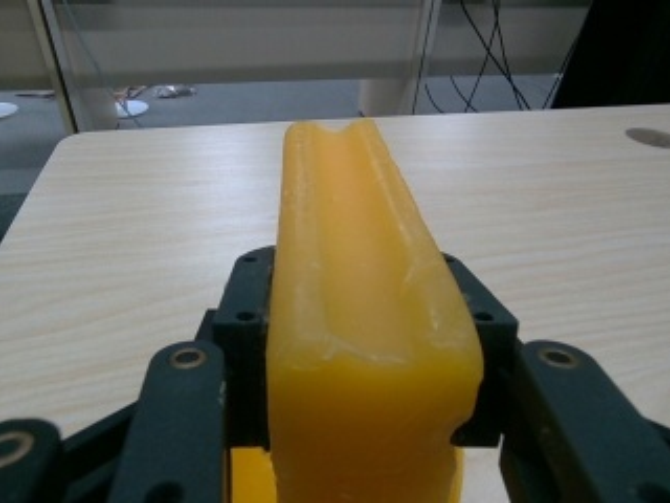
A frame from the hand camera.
Operator: The spot at pixel <516, 105> vs the spot at pixel <367, 409>: how much deeper into the scene is the first? In inches, please.
Robot: 65.5 inches.
Operator: Give me the range from the camera to the spot at pixel <400, 470>. In inches, please.
Robot: 2.9 inches.
Operator: Say how much deeper the spot at pixel <539, 170> sits than the spot at pixel <294, 344>. In inches, please.
Robot: 12.5 inches.
Operator: The spot at pixel <398, 361> — depth? In inches, please.
Robot: 2.6 inches.
Operator: Depth estimate for the spot at pixel <336, 346>, please. In inches, please.
Robot: 2.6 inches.
